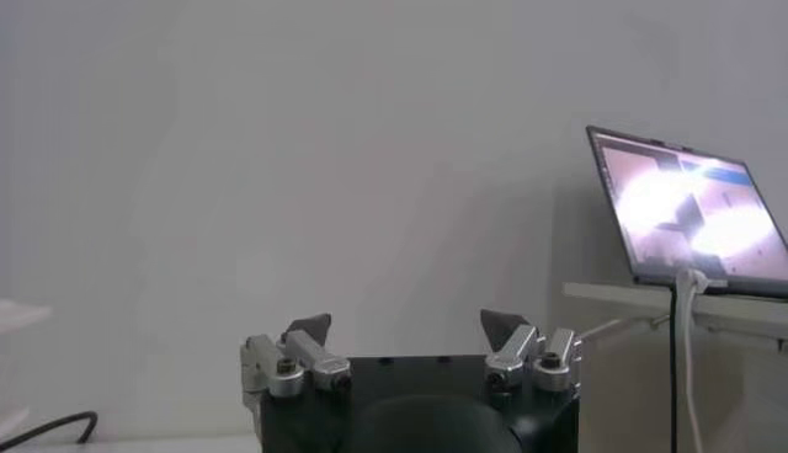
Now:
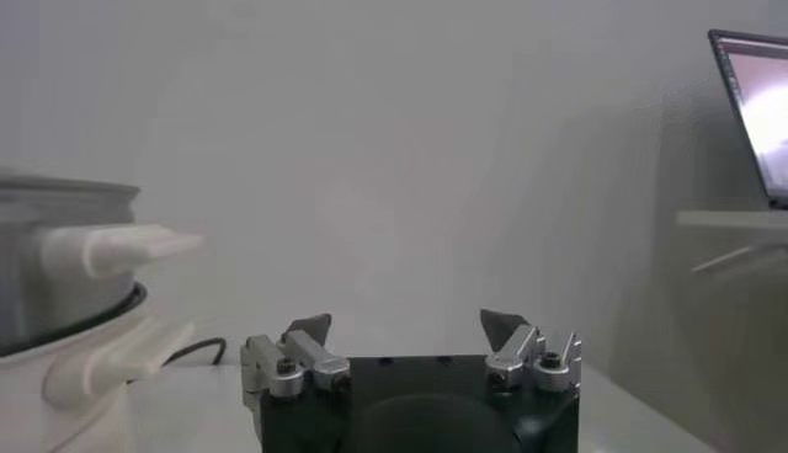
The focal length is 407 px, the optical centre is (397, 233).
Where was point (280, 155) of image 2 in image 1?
[181, 213]
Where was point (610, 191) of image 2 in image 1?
[509, 261]
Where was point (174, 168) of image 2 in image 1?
[57, 220]
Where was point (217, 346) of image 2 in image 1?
[86, 421]
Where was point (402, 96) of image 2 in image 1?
[313, 162]
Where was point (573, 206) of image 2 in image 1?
[475, 274]
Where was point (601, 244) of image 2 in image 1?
[501, 311]
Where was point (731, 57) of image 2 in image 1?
[605, 150]
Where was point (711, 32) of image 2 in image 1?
[588, 128]
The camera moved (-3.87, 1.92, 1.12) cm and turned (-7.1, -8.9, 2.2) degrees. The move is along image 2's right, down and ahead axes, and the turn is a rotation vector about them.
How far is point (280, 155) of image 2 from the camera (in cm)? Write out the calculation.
In image 1: (181, 213)
Lens distortion: small
With the camera's turn undone = (181, 213) rotated by (7.1, 8.9, -2.2) degrees = (253, 172)
Parallax in x = 253 - 280 = -27 px
Pixels from centre = 253 - 397 = -144 px
Depth = (focal length * move right - pixels from centre * move ahead) / parallax = (407 * (-3.87) - (-144) * 1.12) / (-27) = (-1575.09 - (-161.28)) / (-27) = -1413.81 / (-27) = 52.4 cm
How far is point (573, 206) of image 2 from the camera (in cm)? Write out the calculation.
In image 1: (475, 274)
Lens distortion: small
With the camera's turn undone = (475, 274) rotated by (7.1, 8.9, -2.2) degrees = (543, 220)
Parallax in x = 543 - 573 = -30 px
Pixels from centre = 543 - 397 = 146 px
Depth = (focal length * move right - pixels from centre * move ahead) / parallax = (407 * (-3.87) - 146 * 1.12) / (-30) = (-1575.09 - 163.52) / (-30) = -1738.61 / (-30) = 58.0 cm
